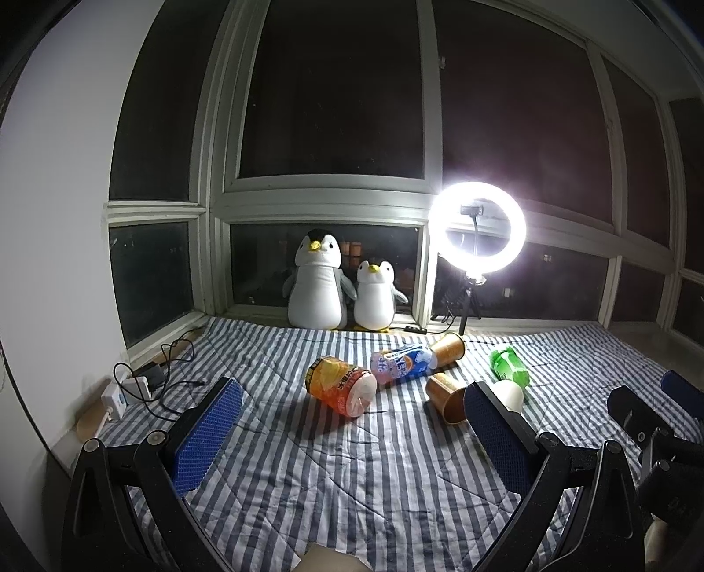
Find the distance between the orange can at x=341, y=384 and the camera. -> Roughly 410 mm.
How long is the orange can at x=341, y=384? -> About 120 mm, I think.
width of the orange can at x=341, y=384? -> Approximately 78 mm.
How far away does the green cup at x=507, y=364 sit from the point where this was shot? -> Somewhere near 502 mm.
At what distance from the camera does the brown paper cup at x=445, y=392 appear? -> Around 412 mm.
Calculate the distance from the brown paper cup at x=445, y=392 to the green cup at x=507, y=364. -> 198 mm
